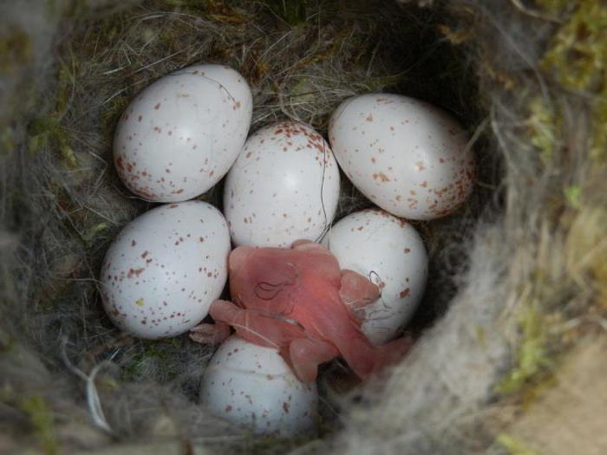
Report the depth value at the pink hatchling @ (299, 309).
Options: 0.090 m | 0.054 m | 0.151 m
0.090 m

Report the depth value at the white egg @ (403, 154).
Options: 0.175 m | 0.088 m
0.088 m

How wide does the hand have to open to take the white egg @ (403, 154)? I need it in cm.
1.1 cm

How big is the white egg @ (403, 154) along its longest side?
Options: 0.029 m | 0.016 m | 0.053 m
0.016 m

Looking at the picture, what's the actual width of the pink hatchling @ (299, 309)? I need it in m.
0.012 m

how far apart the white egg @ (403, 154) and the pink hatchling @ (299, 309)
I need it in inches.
0.7 in

